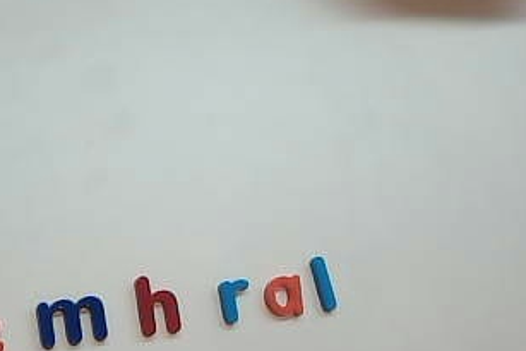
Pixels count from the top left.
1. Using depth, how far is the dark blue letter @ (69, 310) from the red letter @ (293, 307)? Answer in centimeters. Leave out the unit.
12.6
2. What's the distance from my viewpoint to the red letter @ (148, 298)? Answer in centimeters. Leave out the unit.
41.2
